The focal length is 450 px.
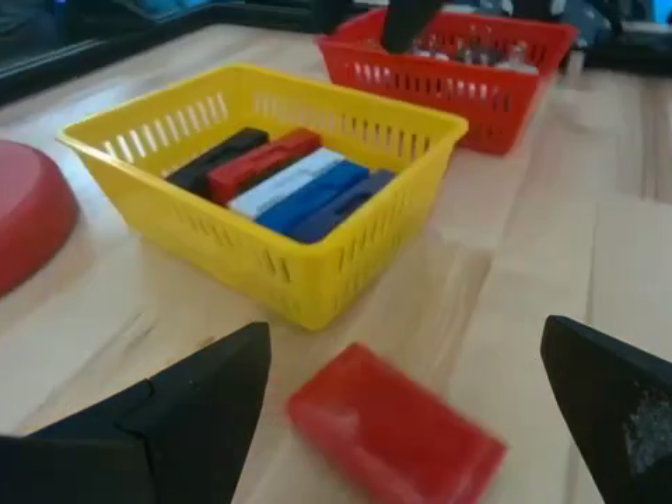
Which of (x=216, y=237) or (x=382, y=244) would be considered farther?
(x=382, y=244)

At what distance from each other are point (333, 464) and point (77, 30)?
54.6 centimetres

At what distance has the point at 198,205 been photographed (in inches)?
6.31

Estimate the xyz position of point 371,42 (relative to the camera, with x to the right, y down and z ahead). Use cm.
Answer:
(2.9, -16.4, 35.6)

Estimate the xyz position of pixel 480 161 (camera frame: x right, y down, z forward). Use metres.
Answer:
(0.094, -0.058, 0.287)

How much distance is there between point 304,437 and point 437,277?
0.094 metres

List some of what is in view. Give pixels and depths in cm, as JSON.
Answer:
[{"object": "red flat block", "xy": [396, 429], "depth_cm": 13.7}, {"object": "yellow tray", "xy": [270, 273], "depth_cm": 16.2}, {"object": "red tray", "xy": [482, 114], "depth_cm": 27.4}]

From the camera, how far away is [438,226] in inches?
9.36

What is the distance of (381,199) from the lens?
16.4cm

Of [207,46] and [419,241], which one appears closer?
[419,241]

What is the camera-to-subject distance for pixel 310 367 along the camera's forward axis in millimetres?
175

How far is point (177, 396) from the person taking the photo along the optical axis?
6.9cm

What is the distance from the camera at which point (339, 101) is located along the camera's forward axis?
0.759 feet

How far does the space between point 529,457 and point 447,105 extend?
210mm

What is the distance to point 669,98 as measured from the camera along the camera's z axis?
354 millimetres

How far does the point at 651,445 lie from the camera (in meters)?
0.068

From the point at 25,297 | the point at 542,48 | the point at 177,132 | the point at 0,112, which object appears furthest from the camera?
the point at 0,112

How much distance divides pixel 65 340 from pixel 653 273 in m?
0.261
